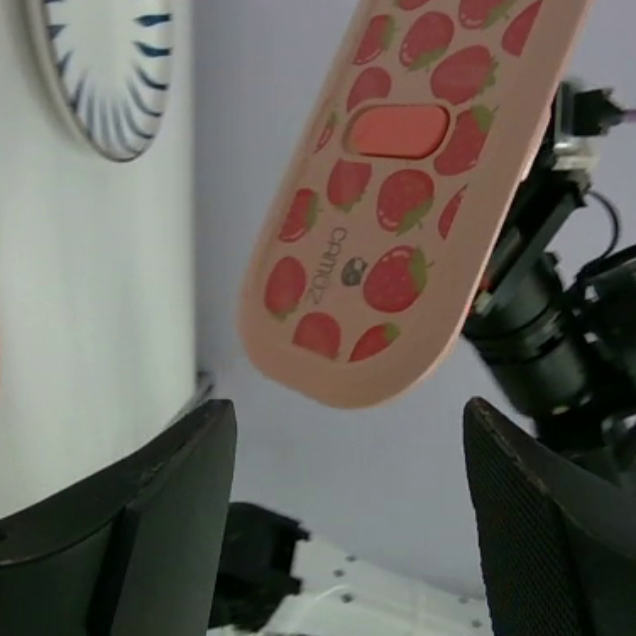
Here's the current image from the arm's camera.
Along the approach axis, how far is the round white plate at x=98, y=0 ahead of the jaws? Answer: To be level with the round white plate, the gripper must still advance 0.368 meters.
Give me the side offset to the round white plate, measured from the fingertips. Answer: Measured left/right from the fingertips, the round white plate sits 0.166 meters to the left.
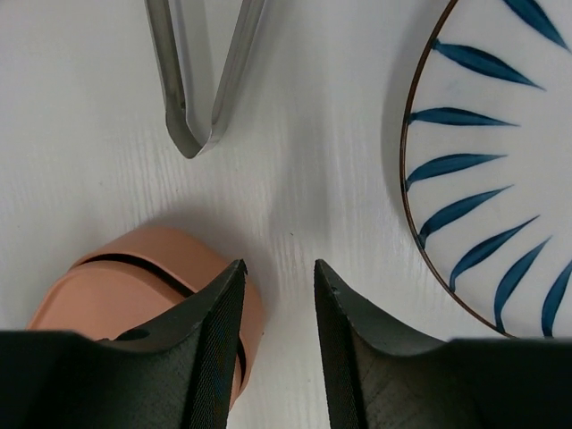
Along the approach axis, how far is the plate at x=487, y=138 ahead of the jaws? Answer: To be level with the plate, the gripper must still advance 0.043 meters.
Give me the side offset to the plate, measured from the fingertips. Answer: Measured left/right from the fingertips, the plate sits 0.092 meters to the right.
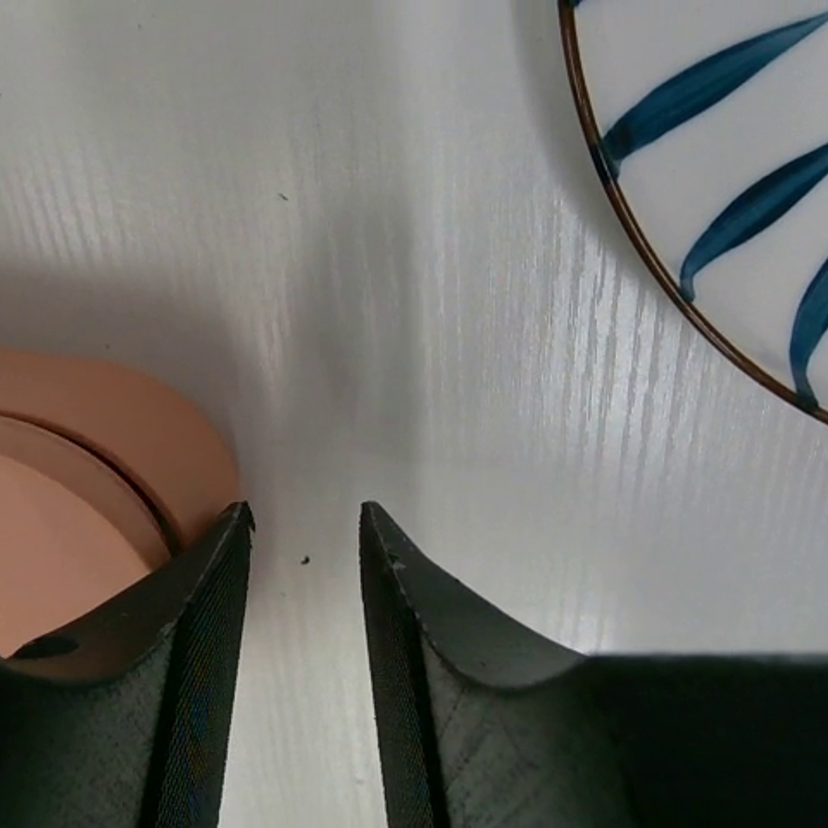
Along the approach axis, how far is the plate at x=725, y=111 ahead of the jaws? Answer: To be level with the plate, the gripper must still advance 0.038 meters.
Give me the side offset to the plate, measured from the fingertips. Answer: Measured left/right from the fingertips, the plate sits 0.076 meters to the right.
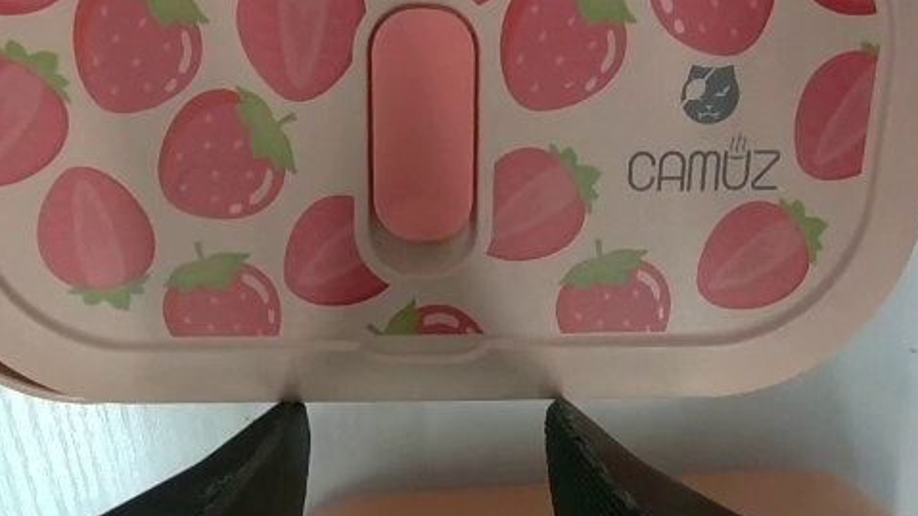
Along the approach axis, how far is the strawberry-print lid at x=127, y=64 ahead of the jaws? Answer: To be level with the strawberry-print lid, the gripper must still advance 0.031 meters.
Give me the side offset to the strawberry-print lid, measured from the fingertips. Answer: Measured left/right from the fingertips, the strawberry-print lid sits 0.049 meters to the left.
